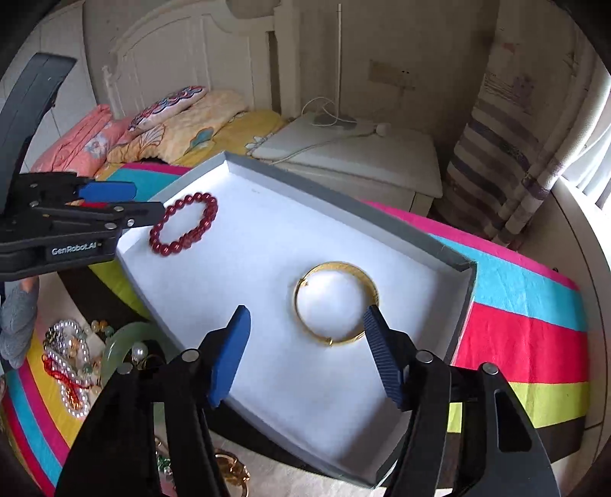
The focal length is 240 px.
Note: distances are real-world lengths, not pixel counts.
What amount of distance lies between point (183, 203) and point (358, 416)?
0.257 metres

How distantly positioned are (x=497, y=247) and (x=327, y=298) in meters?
0.202

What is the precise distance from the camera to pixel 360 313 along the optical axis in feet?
0.531

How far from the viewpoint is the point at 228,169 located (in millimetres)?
270

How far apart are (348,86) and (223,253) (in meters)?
0.827

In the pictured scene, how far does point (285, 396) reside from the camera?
0.126 m

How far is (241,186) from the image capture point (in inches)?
10.05

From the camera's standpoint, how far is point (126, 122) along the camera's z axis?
0.830 m

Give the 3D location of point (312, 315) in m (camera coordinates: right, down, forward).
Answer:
(0.004, 0.044, 0.162)

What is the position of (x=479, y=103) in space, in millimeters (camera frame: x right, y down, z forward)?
(438, -379, 382)

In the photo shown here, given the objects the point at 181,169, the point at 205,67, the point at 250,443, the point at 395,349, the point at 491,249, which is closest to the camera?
the point at 395,349

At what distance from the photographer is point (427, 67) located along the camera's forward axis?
53.5 cm

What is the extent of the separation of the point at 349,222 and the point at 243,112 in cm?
88.4

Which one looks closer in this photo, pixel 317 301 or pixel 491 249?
pixel 317 301

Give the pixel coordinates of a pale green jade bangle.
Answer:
(122,348)

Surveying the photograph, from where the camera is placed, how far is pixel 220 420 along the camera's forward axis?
0.114 m

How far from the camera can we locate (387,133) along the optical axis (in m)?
0.678

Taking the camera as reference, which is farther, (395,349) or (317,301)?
(317,301)
